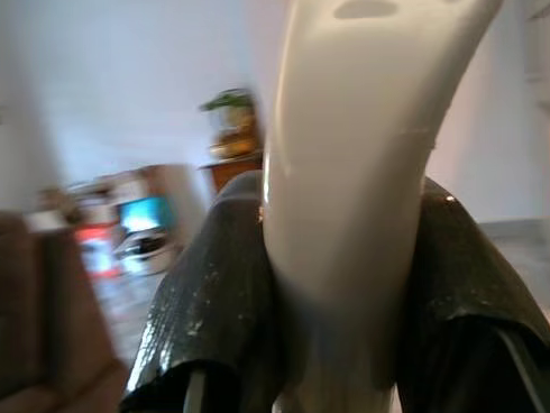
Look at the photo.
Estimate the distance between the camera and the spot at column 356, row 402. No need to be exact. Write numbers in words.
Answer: Sixty-eight millimetres.
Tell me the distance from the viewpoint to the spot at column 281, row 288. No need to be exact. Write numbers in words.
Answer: Sixty-four millimetres.
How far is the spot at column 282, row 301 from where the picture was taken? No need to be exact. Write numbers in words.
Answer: Sixty-four millimetres.
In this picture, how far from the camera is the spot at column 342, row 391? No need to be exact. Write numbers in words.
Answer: Sixty-seven millimetres.
